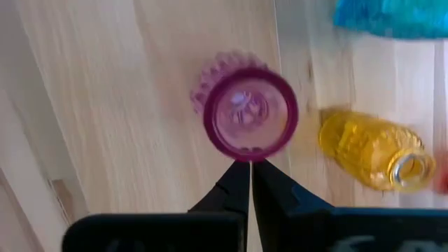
Q: What width must the gripper clear to close on the yellow vase at pixel x=370, y=155? In inches, please.
A: 2.4
Q: depth from camera for the yellow vase at pixel x=370, y=155
In inches, please.
A: 7.2
